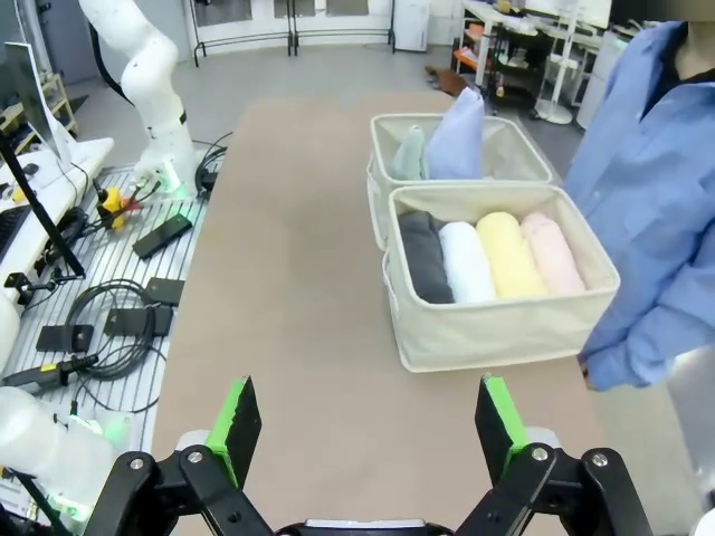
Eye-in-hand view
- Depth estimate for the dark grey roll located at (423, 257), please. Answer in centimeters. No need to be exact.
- 54cm
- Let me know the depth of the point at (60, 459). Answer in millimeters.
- 409mm
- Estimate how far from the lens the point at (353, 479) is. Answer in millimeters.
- 434mm
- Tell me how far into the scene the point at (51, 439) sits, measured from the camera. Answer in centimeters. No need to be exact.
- 40cm
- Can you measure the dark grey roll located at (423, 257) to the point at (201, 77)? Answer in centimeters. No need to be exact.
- 368cm
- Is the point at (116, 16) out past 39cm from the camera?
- Yep
